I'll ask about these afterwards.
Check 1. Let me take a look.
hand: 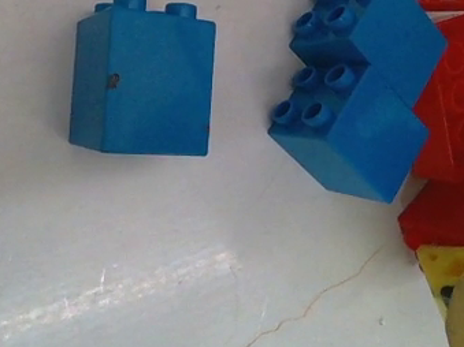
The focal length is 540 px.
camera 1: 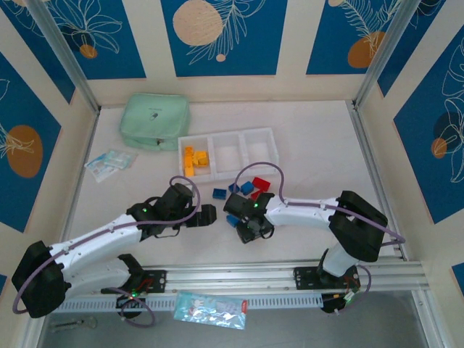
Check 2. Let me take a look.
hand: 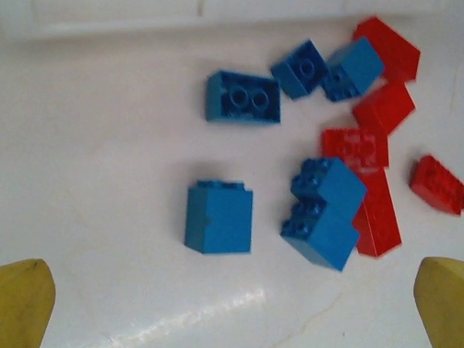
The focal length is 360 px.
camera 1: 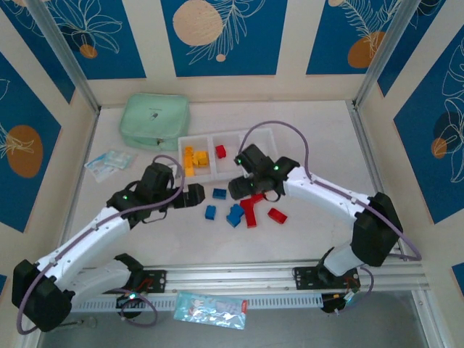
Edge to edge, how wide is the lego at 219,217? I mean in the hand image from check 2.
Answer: The span of the lego at 219,217 from edge to edge is 4.2 cm.
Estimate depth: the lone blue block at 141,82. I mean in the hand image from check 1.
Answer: As far as I can tell, the lone blue block at 141,82 is 14.2 cm from the camera.
